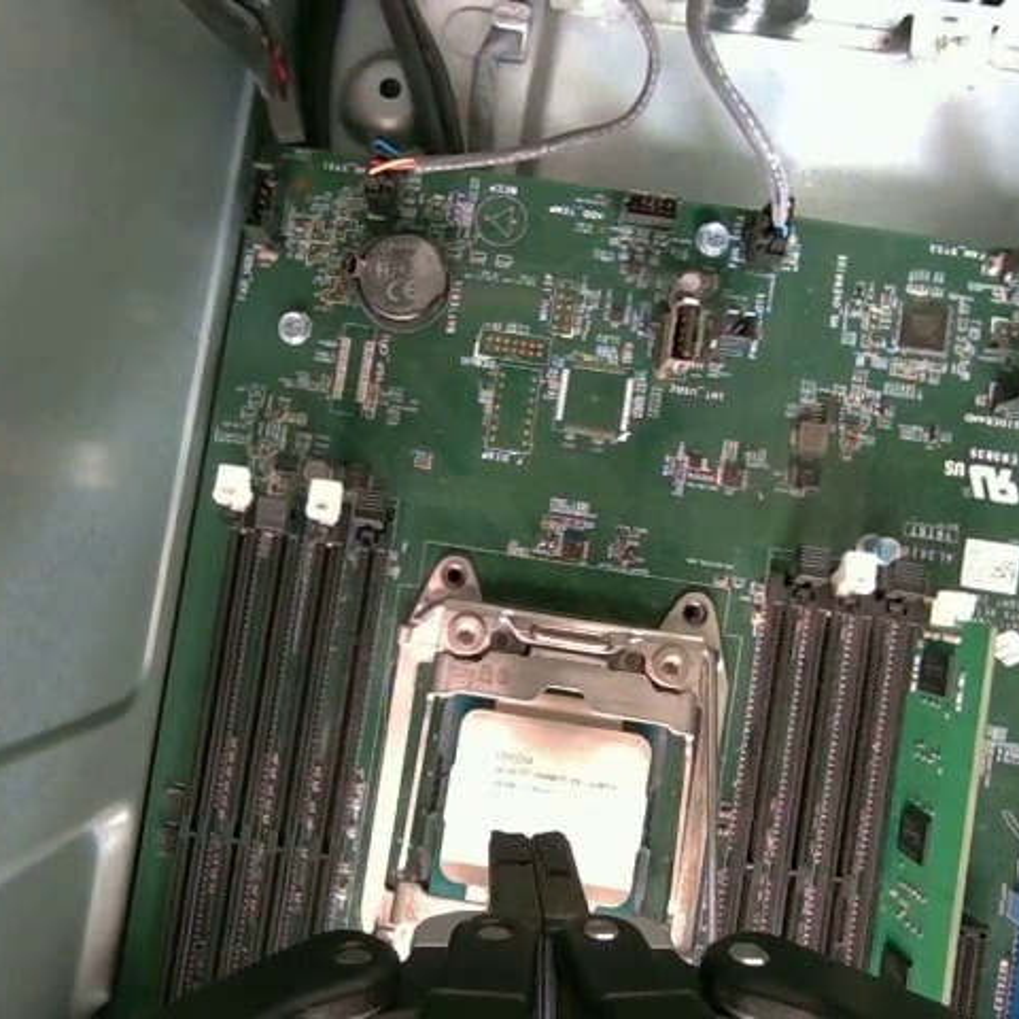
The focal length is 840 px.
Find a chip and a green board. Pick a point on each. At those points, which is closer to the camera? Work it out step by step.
Chip: pixel (913, 826), depth ≈ 17.3 cm
Green board: pixel (601, 487), depth ≈ 19.6 cm
Compare the depths: 17.3 < 19.6
Answer: chip
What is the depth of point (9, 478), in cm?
12.7
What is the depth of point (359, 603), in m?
0.191
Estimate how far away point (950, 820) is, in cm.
16.2
